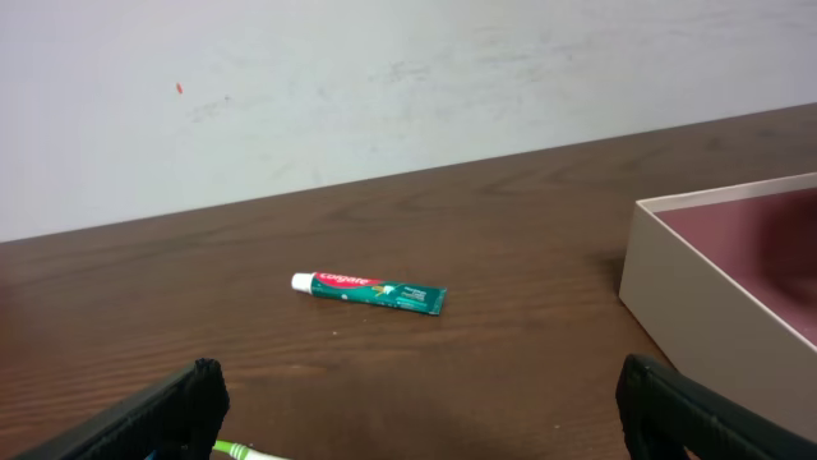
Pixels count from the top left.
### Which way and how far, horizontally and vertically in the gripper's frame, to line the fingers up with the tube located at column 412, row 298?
right by 0.001 m, down by 0.140 m

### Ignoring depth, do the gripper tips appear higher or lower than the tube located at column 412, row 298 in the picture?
lower

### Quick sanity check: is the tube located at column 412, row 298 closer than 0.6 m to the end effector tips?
yes

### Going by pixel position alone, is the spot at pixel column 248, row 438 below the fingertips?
yes

